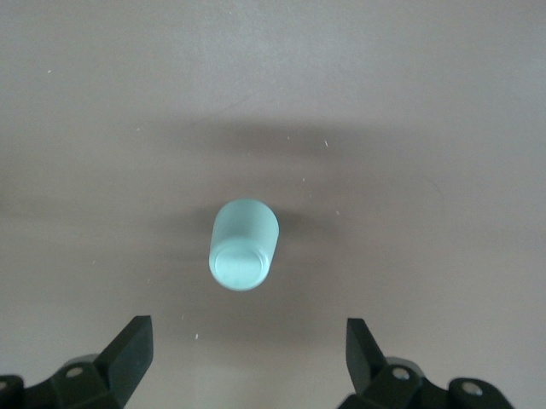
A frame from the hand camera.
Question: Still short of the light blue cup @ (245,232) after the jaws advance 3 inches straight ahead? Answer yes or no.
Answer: Yes.

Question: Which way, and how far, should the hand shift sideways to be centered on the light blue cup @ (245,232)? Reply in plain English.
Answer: The arm's lateral step to align the jaws with the light blue cup @ (245,232) is 0.015 metres to the left.

